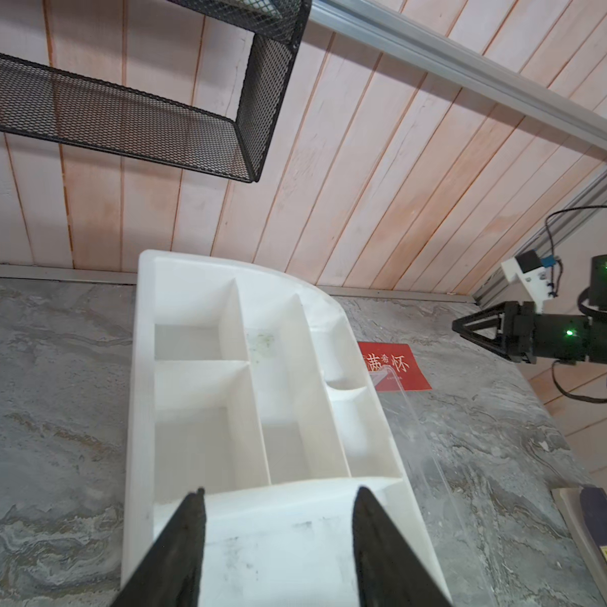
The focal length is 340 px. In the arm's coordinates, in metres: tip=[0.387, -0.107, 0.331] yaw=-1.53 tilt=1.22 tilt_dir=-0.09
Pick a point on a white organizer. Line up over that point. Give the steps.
White organizer: pixel (233, 405)
Where the gripper would land: (170, 596)
Error right in the picture ≈ 0.002 m
Error up in the picture ≈ 0.073 m
Picture right, in the arm's axes = (cos(yaw), sin(yaw)) = (cos(-1.53), sin(-1.53)) = (0.041, -0.999)
Picture up, in the arm's axes = (-sin(yaw), cos(yaw)) = (0.999, 0.041)
Move = error right * picture right + error up * picture up = 0.002 * (0.041, -0.999) + 0.073 * (0.999, 0.041) = (0.073, 0.001) m
New position = tip + move = (0.387, -0.107) + (0.073, 0.001) = (0.460, -0.106) m
Distance to move = sqrt(0.073^2 + 0.001^2) = 0.073 m
Lined up already (within 0.02 m)? 0.073 >= 0.02, so no
